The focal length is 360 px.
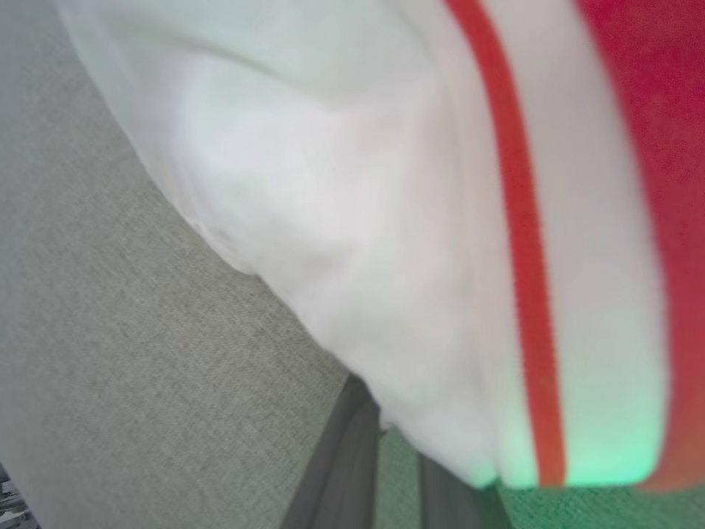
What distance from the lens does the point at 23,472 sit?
0.158 m

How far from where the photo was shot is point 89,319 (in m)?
0.159

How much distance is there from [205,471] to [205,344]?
0.137 ft

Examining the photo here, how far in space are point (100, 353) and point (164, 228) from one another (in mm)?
55

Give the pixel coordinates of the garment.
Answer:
(439, 183)

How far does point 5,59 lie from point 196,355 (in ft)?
0.785

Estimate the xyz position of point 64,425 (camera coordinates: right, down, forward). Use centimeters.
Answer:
(-11.2, 6.3, 15.2)

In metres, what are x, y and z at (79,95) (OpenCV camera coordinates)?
(-0.140, -0.087, 0.198)

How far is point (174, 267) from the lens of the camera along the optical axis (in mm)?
151

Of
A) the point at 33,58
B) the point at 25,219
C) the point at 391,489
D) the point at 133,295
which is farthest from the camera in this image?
the point at 33,58

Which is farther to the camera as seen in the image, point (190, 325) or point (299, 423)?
point (190, 325)

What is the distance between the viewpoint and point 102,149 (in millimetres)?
182

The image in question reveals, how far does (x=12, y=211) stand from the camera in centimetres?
19.3

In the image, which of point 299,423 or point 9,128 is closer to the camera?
point 299,423

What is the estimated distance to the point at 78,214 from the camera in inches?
6.94

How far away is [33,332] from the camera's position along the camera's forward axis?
169 mm

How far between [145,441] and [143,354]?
31 mm

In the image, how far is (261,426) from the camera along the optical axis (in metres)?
0.123
